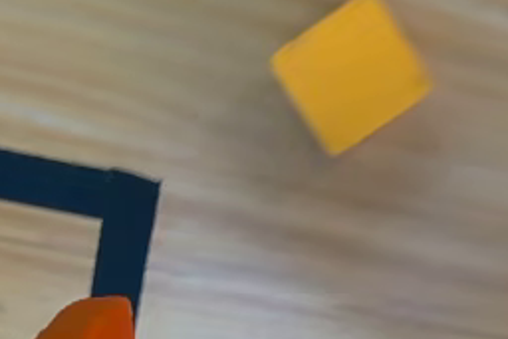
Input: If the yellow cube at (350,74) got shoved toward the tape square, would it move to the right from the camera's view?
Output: no
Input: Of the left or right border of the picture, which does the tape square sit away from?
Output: right
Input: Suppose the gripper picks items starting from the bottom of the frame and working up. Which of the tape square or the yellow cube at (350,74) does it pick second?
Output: the yellow cube
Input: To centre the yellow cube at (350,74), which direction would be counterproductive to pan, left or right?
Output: left
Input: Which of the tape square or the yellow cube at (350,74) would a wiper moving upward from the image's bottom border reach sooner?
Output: the tape square
